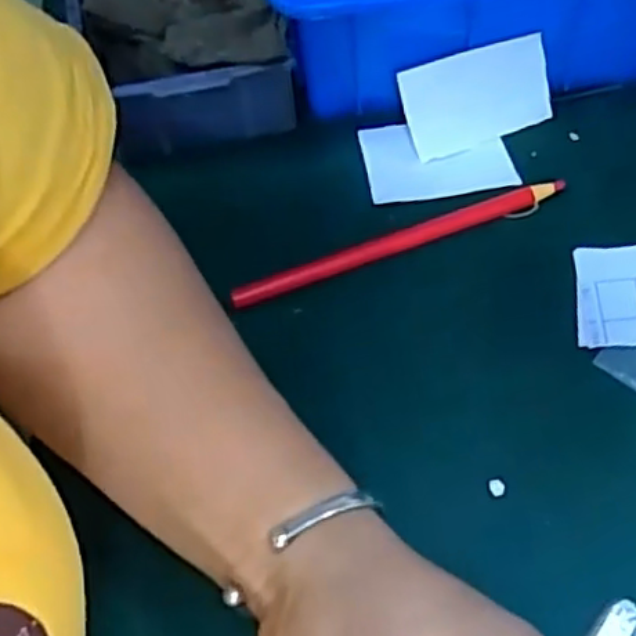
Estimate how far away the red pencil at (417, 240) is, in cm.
39.2
